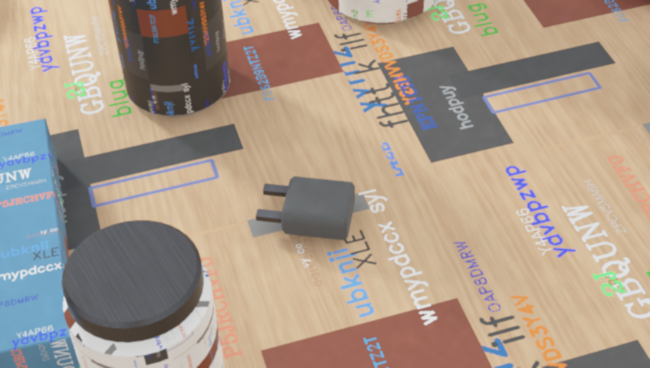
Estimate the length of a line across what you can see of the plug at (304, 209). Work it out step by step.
True size ≈ 3.7 cm
Opposite edges: (302, 235), (308, 177)
Size in pixels = √((308 − 302)² + (235 − 177)²) = 58 px
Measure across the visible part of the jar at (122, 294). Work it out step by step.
True size ≈ 7.1 cm
Opposite edges: (64, 294), (212, 294)
Size in pixels = 212 − 64 = 148 px
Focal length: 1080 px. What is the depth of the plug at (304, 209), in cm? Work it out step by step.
Depth = focal length × true size / size in pixels = 1080 × 3.7 / 58 = 68.9 cm
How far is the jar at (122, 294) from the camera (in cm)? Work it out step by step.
Depth = focal length × true size / size in pixels = 1080 × 7.1 / 148 = 51.8 cm
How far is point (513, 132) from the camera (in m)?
0.727
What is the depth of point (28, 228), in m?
0.627
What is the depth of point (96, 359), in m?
0.509
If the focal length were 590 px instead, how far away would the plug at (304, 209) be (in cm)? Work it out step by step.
Depth = focal length × true size / size in pixels = 590 × 3.7 / 58 = 37.6 cm
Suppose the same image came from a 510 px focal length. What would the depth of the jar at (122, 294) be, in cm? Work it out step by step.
Depth = focal length × true size / size in pixels = 510 × 7.1 / 148 = 24.5 cm
